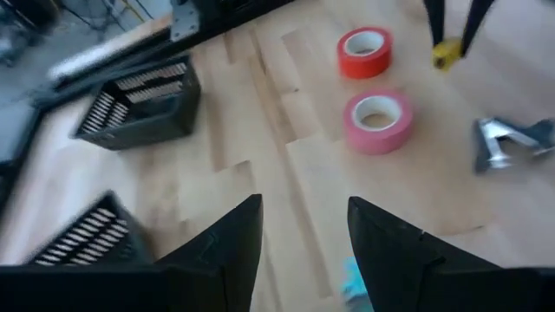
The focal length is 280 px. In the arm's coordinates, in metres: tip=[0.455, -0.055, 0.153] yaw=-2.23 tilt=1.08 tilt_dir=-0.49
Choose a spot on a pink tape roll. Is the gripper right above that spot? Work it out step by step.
Pink tape roll: at (375, 139)
Where the gripper would land: (350, 297)
Error right in the image ~ 0.045 m
Error up in the image ~ 0.117 m
Image right, in the arm's axes = (cos(yaw), sin(yaw)) = (cos(-2.23), sin(-2.23)) = (-0.612, -0.790)
Image up, in the arm's axes = (-sin(yaw), cos(yaw)) = (0.790, -0.612)
Move = error right * image right + error up * image up = 0.045 * (-0.612, -0.790) + 0.117 * (0.790, -0.612) = (0.065, -0.107) m
New position = tip + move = (0.455, -0.055) + (0.065, -0.107) = (0.520, -0.162) m
Length of the move = sqrt(0.065**2 + (-0.107)**2) = 0.125 m
Lined up (within 0.02 m)? 0.125 >= 0.02, so no
